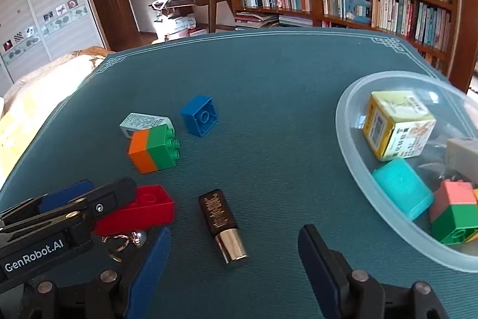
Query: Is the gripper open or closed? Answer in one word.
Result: Open
Query: What's the z-distance of the small brown bottle at column 221, row 223 from the camera? (Unit: centimeters) No need to be exact.
Result: 16 cm
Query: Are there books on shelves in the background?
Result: Yes, there are books on shelves in the background.
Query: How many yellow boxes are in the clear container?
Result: One yellow box
Query: Do you know how wide the small brown bottle at column 221, row 223 is? (Unit: centimeters) No need to be exact.
Result: 2 cm
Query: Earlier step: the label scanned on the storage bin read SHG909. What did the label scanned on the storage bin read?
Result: SHG909
